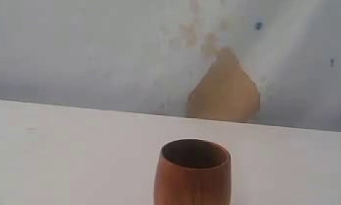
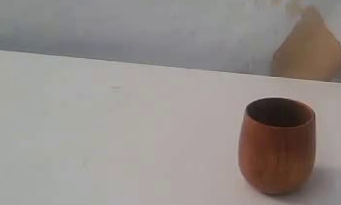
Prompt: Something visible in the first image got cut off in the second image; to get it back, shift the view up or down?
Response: up

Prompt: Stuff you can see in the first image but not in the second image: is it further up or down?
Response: up

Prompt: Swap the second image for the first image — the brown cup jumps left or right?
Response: left

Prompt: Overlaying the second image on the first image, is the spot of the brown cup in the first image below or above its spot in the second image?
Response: below

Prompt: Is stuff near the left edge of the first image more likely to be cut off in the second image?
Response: no

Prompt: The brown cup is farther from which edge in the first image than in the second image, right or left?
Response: right

